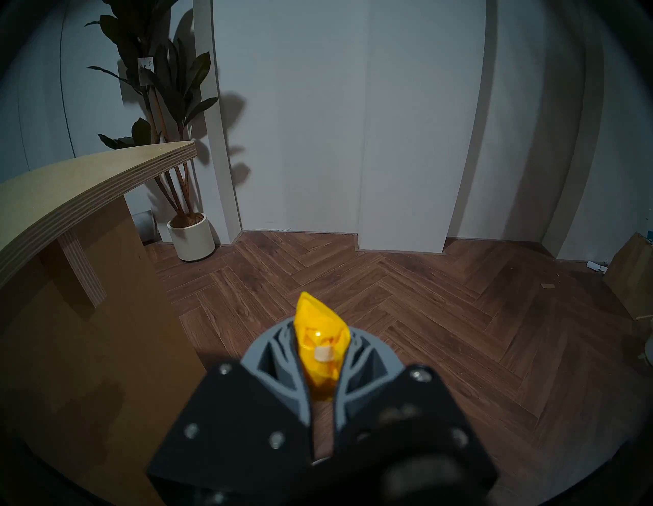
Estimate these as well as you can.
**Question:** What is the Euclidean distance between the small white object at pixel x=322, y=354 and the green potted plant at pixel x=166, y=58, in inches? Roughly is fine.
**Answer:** 56

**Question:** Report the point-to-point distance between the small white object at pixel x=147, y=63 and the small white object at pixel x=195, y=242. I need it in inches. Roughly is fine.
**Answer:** 35

